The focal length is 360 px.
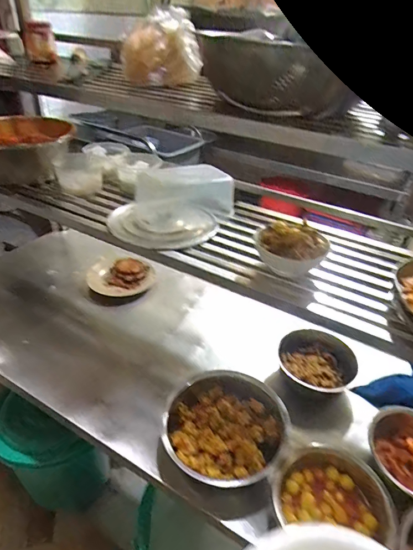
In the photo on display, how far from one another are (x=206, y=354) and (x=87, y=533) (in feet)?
2.531

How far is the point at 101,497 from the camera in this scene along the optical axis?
121.5cm

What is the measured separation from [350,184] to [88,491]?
1.959 meters

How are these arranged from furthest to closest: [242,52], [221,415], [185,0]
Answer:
[185,0], [221,415], [242,52]

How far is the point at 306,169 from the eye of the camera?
7.169ft

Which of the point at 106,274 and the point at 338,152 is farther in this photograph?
the point at 338,152

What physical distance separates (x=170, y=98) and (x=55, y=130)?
0.597 metres

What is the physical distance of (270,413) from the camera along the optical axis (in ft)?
2.451

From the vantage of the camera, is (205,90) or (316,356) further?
(316,356)

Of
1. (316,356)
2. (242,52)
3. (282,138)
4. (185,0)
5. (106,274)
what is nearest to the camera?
(242,52)

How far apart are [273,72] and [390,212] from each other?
1.725 meters

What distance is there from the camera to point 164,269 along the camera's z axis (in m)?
1.168

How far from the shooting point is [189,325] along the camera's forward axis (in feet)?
3.333

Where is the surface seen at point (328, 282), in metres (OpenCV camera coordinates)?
(0.235, 0.015, 0.693)

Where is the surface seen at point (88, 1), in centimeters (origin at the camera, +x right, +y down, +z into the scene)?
(-66.6, -155.0, 208.5)

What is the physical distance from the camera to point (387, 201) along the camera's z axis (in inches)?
79.02

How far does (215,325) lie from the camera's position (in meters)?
1.134

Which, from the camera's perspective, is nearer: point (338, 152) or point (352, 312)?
point (352, 312)

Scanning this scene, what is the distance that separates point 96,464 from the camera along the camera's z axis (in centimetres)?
122.9

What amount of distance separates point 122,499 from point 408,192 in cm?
195.9

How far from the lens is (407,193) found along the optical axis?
1939 millimetres

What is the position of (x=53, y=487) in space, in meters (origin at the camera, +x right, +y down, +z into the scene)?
(-0.512, 0.714, 1.212)

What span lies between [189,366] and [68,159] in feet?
2.193
